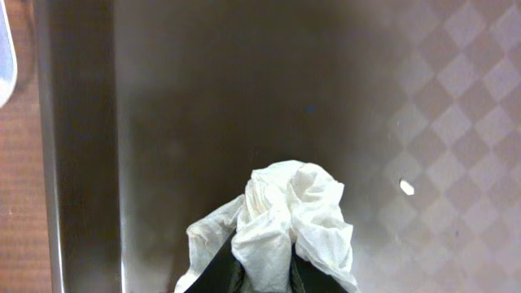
(1) left or right for the white tissue
Solution: right
(2) Using the camera on my hand, how far up or down is the white tissue from where I point (millimetres)? No need to be exact.
Solution: up by 19
